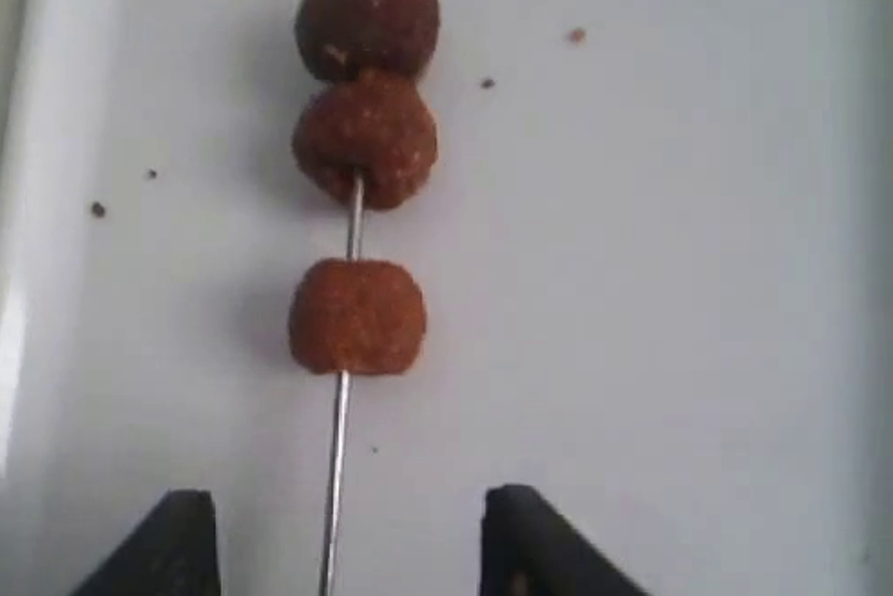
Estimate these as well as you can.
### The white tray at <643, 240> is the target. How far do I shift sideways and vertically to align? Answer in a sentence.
To center the white tray on the tool axis, the gripper moves 5.5 centimeters right and 2.7 centimeters up.

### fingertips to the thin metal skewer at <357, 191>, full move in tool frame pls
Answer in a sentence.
For the tool tip to get to the thin metal skewer at <357, 191>, move it 0.2 centimeters right, 3.6 centimeters up and 6.2 centimeters forward.

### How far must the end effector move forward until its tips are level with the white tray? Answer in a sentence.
The axial distance from the jaws to the white tray is 5.7 centimeters.

